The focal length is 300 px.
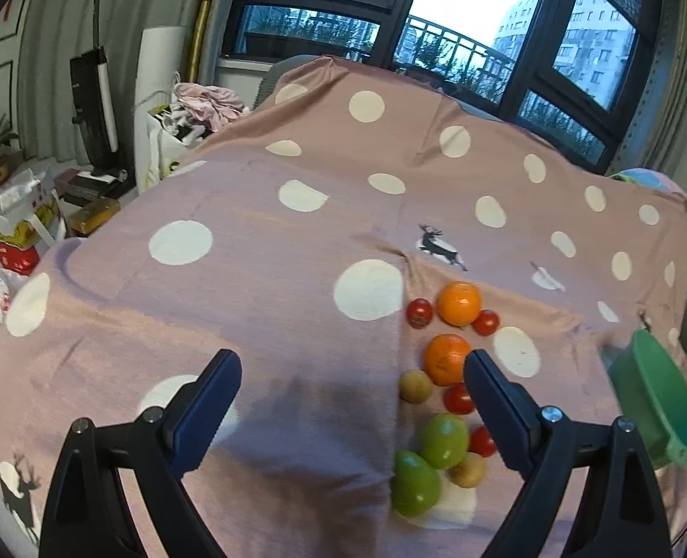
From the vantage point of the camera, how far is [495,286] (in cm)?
30.3

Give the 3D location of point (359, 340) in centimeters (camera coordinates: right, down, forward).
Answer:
(1.2, 4.7, 22.1)

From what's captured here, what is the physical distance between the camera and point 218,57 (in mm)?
836

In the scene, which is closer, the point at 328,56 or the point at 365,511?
the point at 365,511

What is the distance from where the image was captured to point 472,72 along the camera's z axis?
955 mm

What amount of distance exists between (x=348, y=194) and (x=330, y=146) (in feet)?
0.51

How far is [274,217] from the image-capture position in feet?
1.07

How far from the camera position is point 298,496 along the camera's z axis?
0.13 metres

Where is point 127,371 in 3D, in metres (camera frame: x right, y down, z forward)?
(-0.152, 0.065, 0.159)

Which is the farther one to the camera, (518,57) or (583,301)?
(518,57)

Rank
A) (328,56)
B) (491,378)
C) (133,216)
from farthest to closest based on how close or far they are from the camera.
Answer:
(328,56)
(133,216)
(491,378)

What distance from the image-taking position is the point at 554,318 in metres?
0.30

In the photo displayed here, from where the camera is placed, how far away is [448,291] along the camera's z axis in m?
0.28

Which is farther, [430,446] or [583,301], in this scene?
[583,301]

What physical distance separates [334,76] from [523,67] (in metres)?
0.93

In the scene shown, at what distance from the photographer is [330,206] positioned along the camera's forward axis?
1.209ft

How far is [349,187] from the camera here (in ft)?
1.48

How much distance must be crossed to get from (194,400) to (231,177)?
1.194 ft

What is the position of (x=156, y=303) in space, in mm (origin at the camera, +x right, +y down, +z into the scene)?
(-152, 20, 205)

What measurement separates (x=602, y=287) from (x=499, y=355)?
0.43m

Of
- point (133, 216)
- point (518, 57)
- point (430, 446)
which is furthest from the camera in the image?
point (518, 57)

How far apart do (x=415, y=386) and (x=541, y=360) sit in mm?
188

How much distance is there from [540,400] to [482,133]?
1.676 feet
